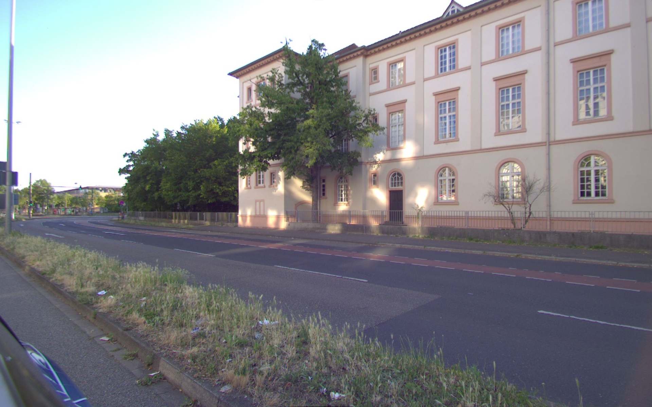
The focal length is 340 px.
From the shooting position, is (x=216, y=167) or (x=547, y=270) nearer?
(x=547, y=270)

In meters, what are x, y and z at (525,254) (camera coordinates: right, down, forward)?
(7.01, 1.75, 11.59)

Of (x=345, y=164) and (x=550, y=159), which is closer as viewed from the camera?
(x=550, y=159)

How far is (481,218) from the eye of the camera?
762 inches

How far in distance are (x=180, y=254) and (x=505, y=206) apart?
16.5 m

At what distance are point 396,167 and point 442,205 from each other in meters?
4.13

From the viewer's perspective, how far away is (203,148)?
34968 mm

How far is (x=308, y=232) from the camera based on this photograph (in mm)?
22208

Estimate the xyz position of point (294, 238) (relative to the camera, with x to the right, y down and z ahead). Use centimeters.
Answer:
(-150, 202, 1938)

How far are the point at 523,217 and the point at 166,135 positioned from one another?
38458mm

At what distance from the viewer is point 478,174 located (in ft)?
64.1

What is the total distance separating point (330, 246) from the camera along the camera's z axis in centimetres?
1527

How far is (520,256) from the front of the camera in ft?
38.2

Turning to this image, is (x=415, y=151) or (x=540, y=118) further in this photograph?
(x=415, y=151)

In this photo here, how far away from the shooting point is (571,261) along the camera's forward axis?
35.2 ft

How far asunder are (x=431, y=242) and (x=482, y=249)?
2.58 m

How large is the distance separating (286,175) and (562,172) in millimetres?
16652

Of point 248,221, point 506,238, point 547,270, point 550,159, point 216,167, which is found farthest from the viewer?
point 216,167

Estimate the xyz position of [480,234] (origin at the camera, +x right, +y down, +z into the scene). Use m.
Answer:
(7.27, 1.44, 15.49)

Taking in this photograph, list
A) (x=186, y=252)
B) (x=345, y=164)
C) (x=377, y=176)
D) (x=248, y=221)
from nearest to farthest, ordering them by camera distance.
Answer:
(x=186, y=252)
(x=345, y=164)
(x=377, y=176)
(x=248, y=221)

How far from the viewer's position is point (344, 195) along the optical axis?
26.2m

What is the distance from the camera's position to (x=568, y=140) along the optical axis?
16.7 meters

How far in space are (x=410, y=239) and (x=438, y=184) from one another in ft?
19.5
